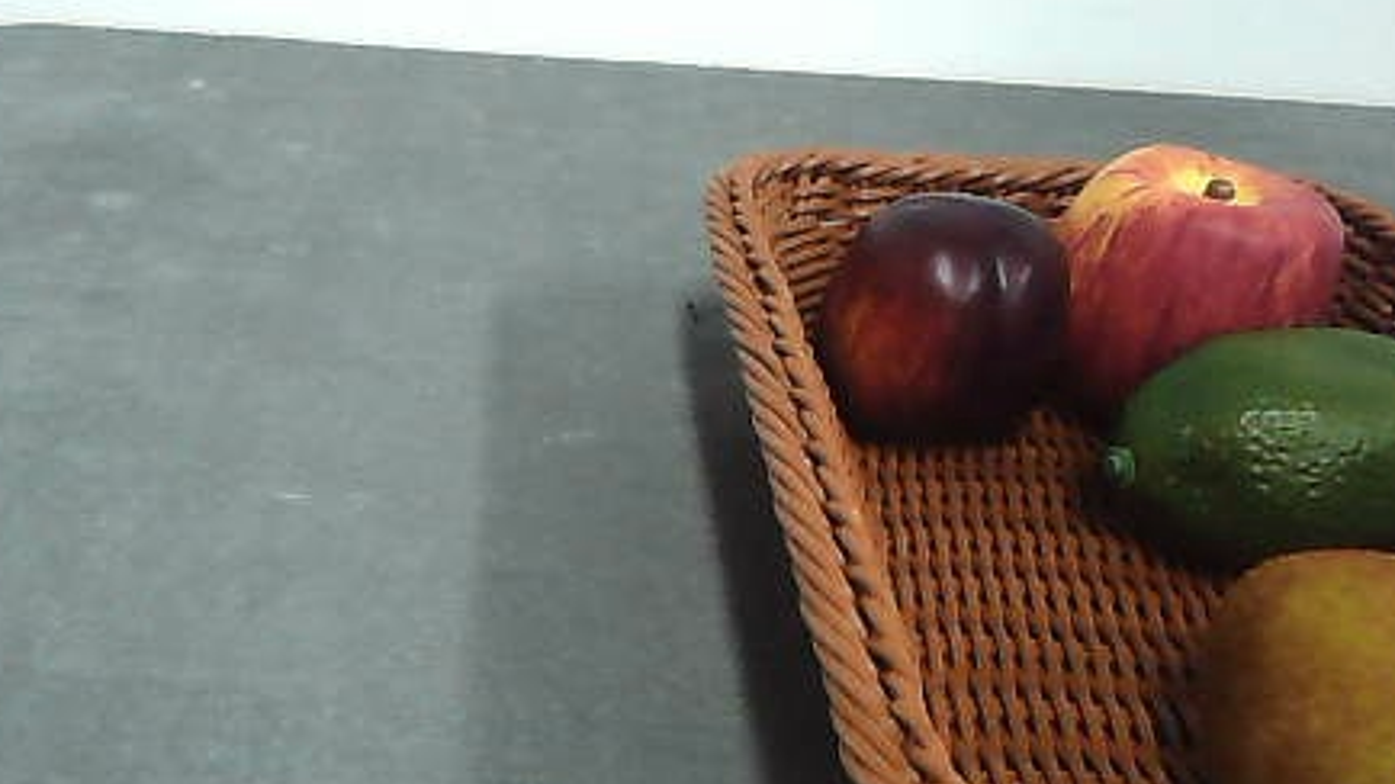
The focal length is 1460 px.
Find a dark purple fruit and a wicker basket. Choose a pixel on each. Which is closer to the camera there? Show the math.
Dark purple fruit: at (943, 316), depth ≈ 35.8 cm
Wicker basket: at (1113, 682), depth ≈ 30.9 cm
Compare the depths: 30.9 < 35.8
Closer: wicker basket
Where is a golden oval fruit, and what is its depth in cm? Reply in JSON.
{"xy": [1358, 721], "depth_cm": 24.1}
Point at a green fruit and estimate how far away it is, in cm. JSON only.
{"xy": [1296, 445], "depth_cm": 31.8}
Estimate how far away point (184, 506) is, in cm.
36.5
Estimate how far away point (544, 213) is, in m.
0.540
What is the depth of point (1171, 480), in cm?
33.0
